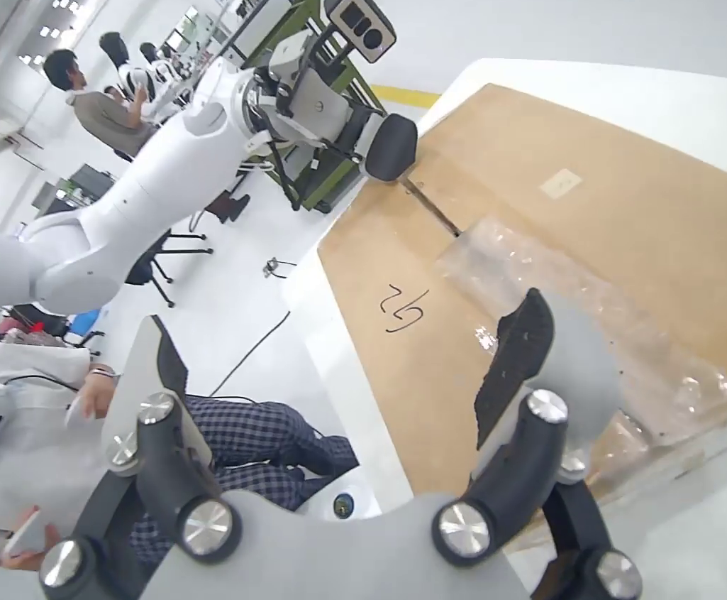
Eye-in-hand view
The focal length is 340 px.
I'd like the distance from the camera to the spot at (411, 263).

277 mm, roughly.

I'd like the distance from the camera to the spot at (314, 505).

750 mm, roughly.

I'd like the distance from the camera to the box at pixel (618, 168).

204 mm, roughly.

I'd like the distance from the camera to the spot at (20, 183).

4117 mm, roughly.

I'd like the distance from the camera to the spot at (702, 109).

331 mm, roughly.

